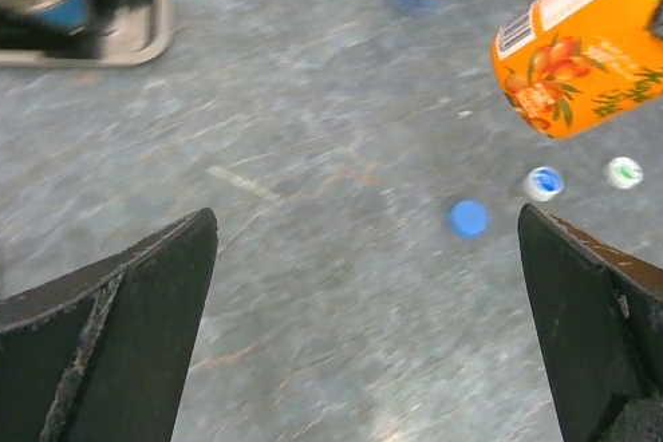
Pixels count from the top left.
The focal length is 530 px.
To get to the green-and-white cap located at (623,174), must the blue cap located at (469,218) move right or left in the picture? Right.
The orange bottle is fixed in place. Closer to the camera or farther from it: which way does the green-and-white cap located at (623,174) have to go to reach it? Closer.
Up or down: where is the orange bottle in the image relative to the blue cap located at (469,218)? Up.
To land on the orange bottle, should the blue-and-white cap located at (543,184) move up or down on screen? Up.
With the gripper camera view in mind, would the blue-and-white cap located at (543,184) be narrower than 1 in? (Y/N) N.
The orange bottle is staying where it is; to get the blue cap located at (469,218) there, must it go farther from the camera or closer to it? Closer.
